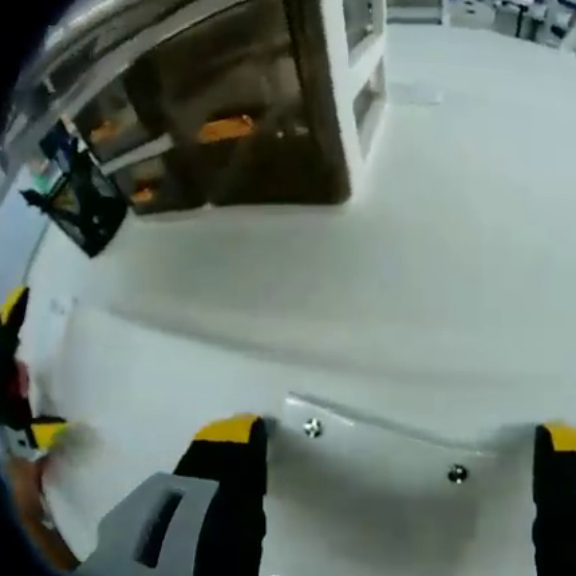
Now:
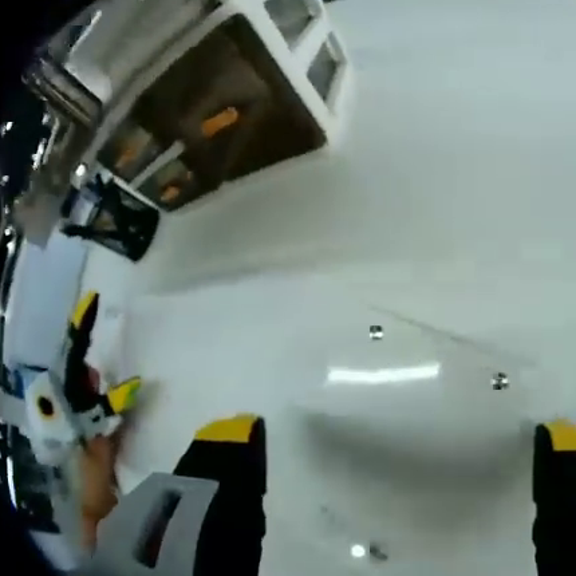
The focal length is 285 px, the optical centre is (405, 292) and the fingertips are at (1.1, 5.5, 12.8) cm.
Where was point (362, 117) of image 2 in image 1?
[394, 171]
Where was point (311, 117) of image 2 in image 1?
[342, 154]
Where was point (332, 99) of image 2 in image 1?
[367, 139]
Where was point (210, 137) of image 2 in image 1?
[206, 144]
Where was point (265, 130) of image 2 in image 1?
[276, 156]
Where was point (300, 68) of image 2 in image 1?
[351, 89]
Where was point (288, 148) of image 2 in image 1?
[302, 186]
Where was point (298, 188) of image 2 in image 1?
[304, 242]
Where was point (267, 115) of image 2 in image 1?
[284, 139]
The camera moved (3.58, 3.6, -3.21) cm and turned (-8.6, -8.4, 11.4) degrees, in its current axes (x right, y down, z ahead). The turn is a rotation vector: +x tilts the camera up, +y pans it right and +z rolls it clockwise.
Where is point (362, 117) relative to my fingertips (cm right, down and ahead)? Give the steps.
Same point in image 1: (394, 171)
Lens distortion: too large to triangulate
Estimated depth ≈ 20.2 cm
Right of the camera ≈ -3.6 cm
Down from the camera ≈ -14.6 cm
Offset = (right, down, depth) − fingertips = (-3.6, -14.6, 20.2) − (1.1, 5.5, 12.8) = (-4.7, -20.1, 7.4) cm
Between the fingers? no
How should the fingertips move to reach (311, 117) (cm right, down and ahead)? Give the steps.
Same point in image 1: (342, 154)
Lens distortion: too large to triangulate
Estimated depth ≈ 16.2 cm
Right of the camera ≈ -6.5 cm
Down from the camera ≈ -12.1 cm
Offset = (right, down, depth) − fingertips = (-6.5, -12.1, 16.2) − (1.1, 5.5, 12.8) = (-7.6, -17.6, 3.4) cm
Between the fingers? no
